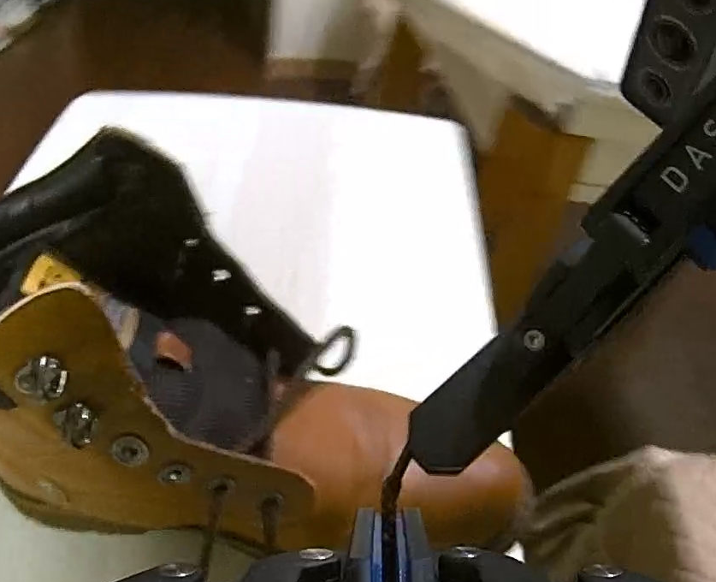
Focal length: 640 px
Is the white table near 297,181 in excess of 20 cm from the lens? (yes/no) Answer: yes
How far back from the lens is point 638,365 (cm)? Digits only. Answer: 131
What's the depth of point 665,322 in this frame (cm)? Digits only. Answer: 143
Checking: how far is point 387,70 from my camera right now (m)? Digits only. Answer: 1.17
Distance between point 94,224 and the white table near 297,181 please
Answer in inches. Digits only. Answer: 11
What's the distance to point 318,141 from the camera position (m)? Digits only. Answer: 0.53
